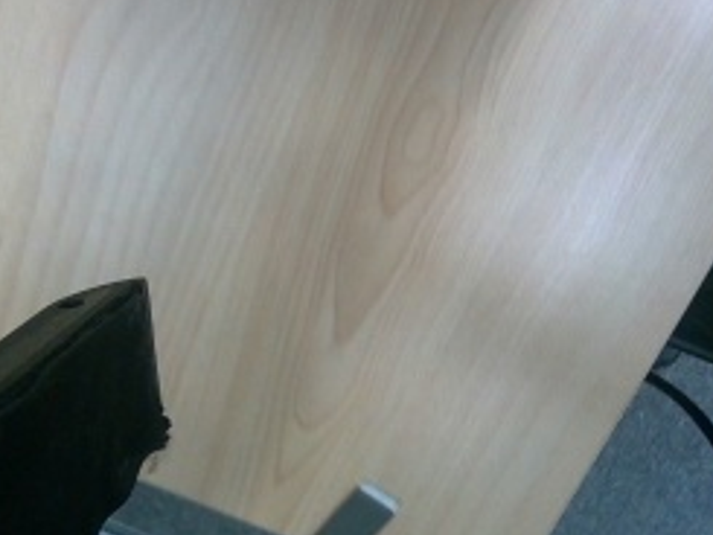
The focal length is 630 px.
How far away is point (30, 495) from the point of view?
0.07 metres

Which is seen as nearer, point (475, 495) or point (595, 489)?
point (475, 495)

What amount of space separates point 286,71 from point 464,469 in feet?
0.58

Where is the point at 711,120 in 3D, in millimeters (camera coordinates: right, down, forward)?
(131, -54, 226)

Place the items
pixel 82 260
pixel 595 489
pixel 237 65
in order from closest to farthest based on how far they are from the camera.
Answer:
pixel 237 65, pixel 82 260, pixel 595 489

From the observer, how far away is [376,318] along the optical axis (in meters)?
0.26

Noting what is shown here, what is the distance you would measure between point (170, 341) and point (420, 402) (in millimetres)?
107

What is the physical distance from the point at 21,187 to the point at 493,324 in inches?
7.67

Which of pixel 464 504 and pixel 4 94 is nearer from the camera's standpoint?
pixel 4 94

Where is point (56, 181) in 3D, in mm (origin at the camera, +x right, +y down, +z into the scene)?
(-117, -34, 256)

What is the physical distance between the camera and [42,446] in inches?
2.70

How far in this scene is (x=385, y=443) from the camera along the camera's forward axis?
26.8 cm

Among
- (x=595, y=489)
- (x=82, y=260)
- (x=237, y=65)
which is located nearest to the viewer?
(x=237, y=65)

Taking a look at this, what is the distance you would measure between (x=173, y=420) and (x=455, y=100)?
177mm

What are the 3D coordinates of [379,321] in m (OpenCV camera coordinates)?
(0.010, 0.022, 0.256)

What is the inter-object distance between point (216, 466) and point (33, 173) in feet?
0.47

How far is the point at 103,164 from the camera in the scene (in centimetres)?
25.2

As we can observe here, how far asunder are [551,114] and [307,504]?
0.19 metres

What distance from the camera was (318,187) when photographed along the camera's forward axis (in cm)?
24.6

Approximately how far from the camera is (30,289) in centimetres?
26.8

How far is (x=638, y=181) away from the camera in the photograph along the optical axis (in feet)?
0.76

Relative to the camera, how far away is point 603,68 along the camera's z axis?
22.5 centimetres
